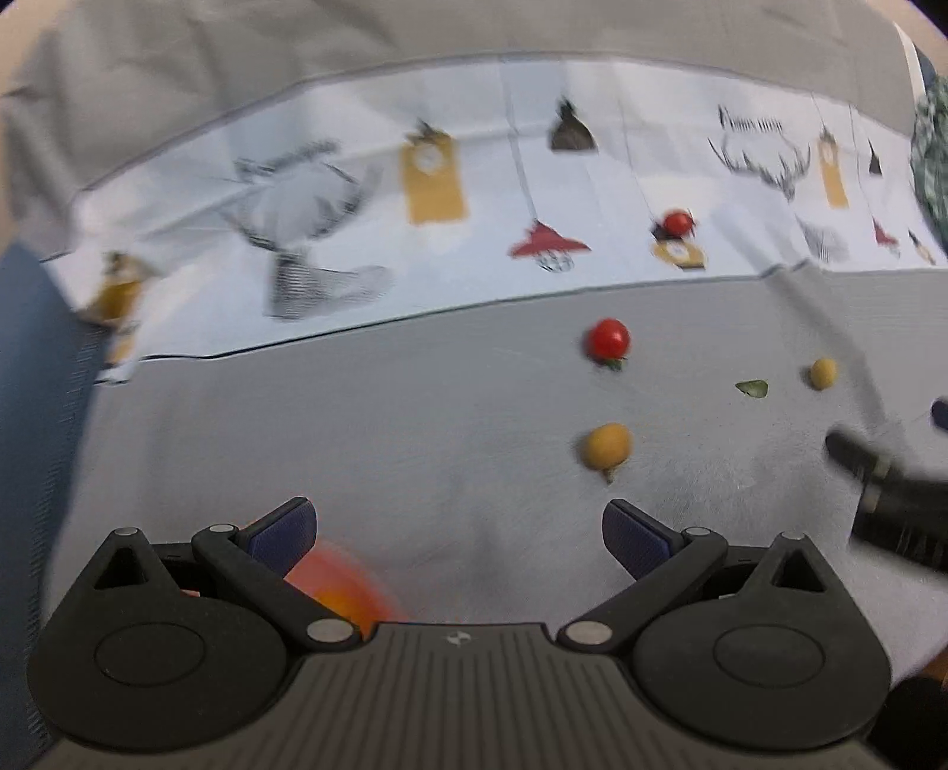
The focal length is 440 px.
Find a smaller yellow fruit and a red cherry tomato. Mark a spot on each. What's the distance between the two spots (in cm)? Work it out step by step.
Smaller yellow fruit: pixel (822, 373), depth ~ 28.8 cm
Red cherry tomato: pixel (609, 339), depth ~ 31.7 cm
Offset in the image plane ~ 20.4 cm
Depth offset = 31.7 - 28.8 = 2.9 cm
Straight-line distance = sqrt(offset in the image plane**2 + depth offset**2) = sqrt(20.4**2 + 2.9**2) = 20.6 cm
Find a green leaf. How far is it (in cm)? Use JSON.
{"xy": [751, 388], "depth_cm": 30.3}
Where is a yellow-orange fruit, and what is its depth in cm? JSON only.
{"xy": [605, 446], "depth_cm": 26.8}
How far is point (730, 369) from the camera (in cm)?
31.5
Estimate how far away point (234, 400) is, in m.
0.33
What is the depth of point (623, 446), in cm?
26.7
